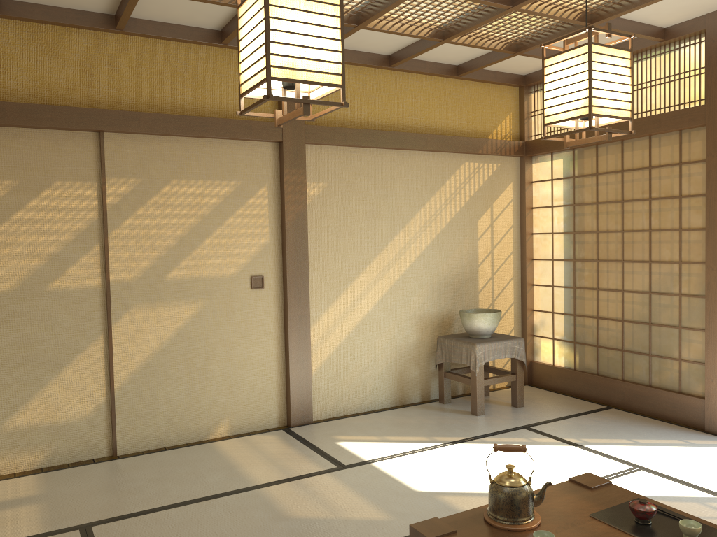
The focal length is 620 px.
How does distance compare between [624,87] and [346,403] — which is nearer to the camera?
[624,87]

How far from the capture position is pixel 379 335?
17.4ft

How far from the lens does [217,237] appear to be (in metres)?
4.61

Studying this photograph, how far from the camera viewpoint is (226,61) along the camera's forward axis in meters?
4.60

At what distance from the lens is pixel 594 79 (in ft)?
6.96

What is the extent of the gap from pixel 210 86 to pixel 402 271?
2187mm

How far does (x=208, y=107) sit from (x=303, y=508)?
286 centimetres

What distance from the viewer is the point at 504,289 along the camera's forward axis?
599cm

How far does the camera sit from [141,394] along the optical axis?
4375 millimetres

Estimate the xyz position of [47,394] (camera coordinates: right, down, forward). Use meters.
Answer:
(-2.05, 0.83, 4.11)

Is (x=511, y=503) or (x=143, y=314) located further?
(x=143, y=314)

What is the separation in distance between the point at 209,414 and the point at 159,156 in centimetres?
192

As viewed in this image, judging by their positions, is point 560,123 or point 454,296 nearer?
point 560,123

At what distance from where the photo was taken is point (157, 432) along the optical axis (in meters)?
4.44

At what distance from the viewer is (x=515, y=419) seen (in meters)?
4.90

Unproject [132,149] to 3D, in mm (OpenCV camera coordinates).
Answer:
(-1564, -822, 4299)

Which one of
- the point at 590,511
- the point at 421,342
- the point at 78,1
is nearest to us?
the point at 590,511

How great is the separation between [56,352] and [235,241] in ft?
4.70

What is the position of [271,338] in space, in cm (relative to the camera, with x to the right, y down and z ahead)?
(-68, 55, 484)

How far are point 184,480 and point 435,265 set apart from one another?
2826mm

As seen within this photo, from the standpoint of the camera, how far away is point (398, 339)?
17.8ft

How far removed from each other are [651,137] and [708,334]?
5.21 feet

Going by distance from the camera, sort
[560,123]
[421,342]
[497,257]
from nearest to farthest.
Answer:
[560,123]
[421,342]
[497,257]
